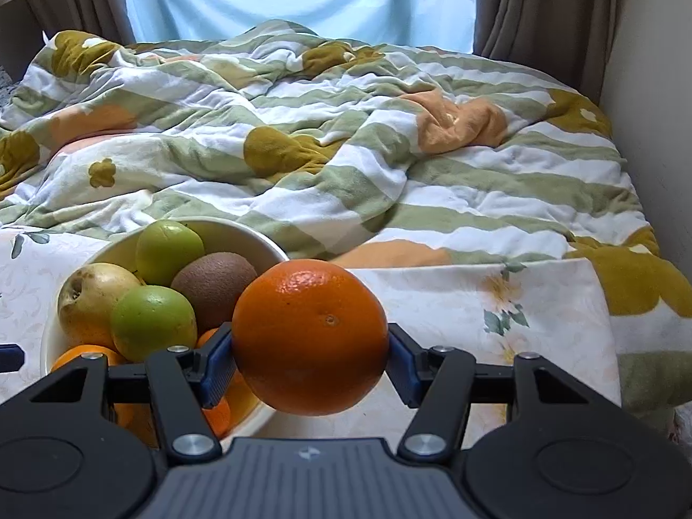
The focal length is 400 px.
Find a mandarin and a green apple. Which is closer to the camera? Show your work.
Mandarin: pixel (309, 330), depth ≈ 11.3 cm
Green apple: pixel (150, 318), depth ≈ 20.5 cm
Comparison: 11.3 < 20.5
Answer: mandarin
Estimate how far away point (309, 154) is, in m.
0.653
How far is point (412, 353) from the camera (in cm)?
10.2
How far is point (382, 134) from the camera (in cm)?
65.0
